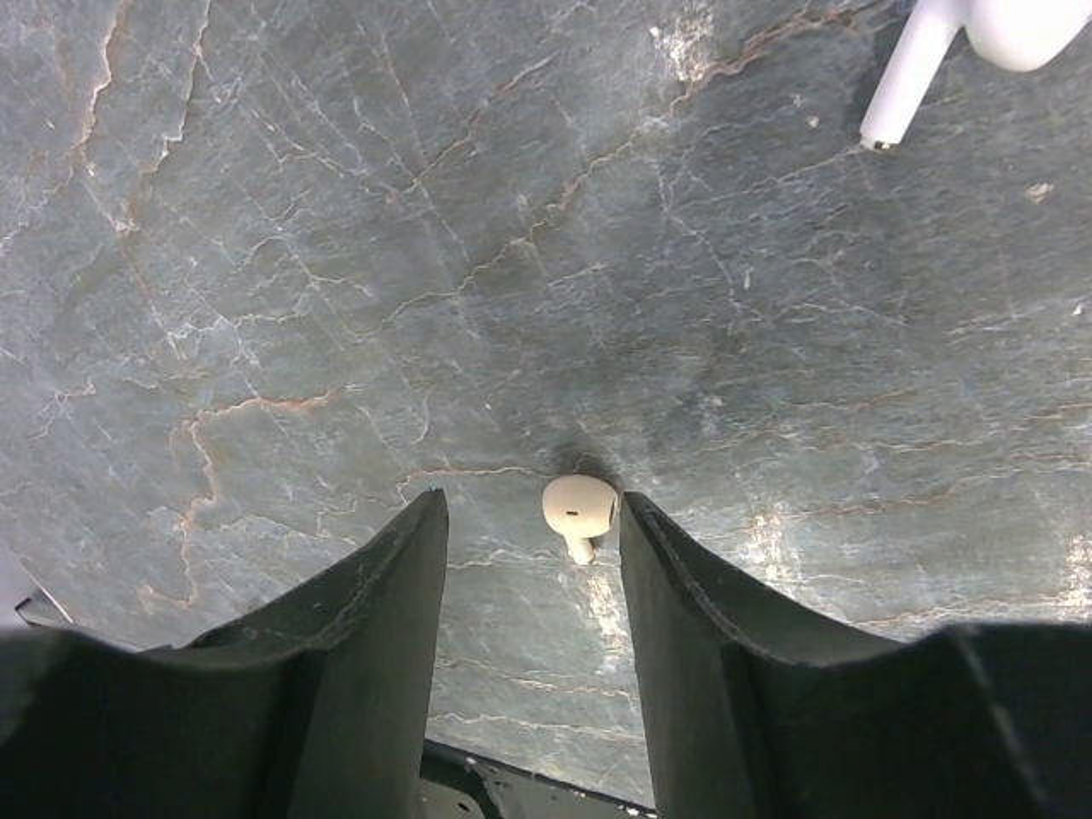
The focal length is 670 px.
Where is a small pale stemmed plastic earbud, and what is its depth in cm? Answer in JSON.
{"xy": [577, 502], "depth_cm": 16.0}
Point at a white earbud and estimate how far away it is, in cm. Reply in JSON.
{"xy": [1017, 34], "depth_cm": 8.1}
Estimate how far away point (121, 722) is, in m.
0.038
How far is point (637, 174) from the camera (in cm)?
12.1
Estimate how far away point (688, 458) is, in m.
0.151
